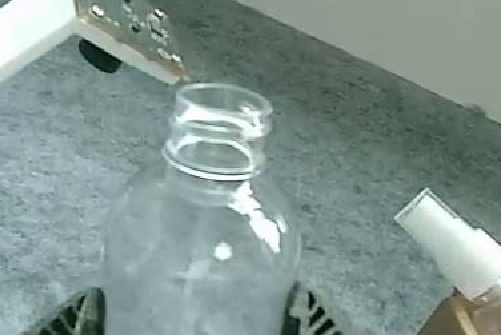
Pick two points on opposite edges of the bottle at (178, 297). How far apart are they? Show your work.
Actual size ≈ 3.7 cm
Edge pixels: (105, 292), (286, 306)
Size in the image = √((286 - 105)² + (306 - 292)²) = 182 px
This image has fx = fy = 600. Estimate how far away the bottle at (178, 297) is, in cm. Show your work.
Distance from the camera = focal length × actual size / size in the image = 600 × 3.7 / 182 = 12.2 cm
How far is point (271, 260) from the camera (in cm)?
11.6
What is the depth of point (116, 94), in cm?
35.2
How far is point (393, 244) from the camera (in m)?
0.31
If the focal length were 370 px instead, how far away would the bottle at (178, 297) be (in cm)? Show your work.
Distance from the camera = focal length × actual size / size in the image = 370 × 3.7 / 182 = 7.5 cm
